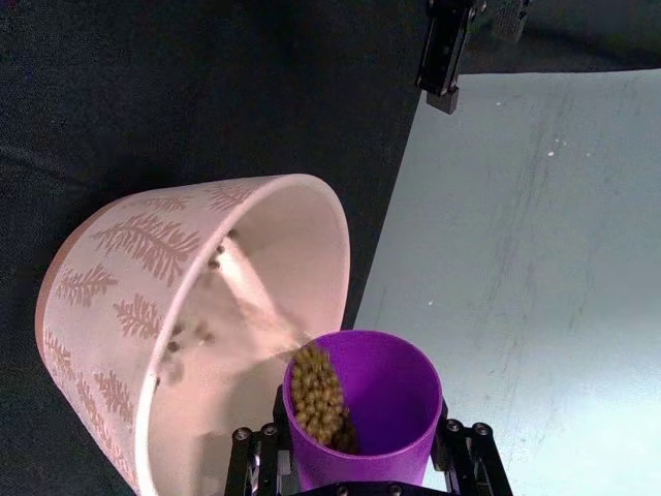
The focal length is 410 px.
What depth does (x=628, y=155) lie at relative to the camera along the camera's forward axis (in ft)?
2.274

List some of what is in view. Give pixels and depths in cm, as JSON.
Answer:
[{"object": "bowl", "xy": [133, 257], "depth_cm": 12.3}, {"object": "cup", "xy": [387, 393], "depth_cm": 16.3}, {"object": "mung beans", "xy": [318, 399], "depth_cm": 15.7}]

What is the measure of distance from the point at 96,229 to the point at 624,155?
82.2 centimetres

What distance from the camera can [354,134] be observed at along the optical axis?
0.373 metres

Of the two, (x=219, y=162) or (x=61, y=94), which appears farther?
(x=219, y=162)

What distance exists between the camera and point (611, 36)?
64.2 centimetres

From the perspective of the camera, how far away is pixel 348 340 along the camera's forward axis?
0.524 feet

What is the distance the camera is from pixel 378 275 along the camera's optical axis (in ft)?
2.649

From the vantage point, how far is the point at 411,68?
1.540ft

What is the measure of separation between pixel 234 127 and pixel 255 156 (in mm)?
27

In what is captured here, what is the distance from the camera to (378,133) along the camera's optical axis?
0.426 metres

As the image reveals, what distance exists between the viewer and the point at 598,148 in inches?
27.96

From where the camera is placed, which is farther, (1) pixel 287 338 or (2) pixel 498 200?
(2) pixel 498 200

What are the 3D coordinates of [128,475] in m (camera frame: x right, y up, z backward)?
(-0.058, -0.065, -0.116)

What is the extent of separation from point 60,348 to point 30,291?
0.096 feet

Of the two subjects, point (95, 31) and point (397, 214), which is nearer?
point (95, 31)

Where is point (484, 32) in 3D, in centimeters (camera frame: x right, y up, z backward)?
(26.7, 37.2, -69.3)

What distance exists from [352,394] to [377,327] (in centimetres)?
63.7
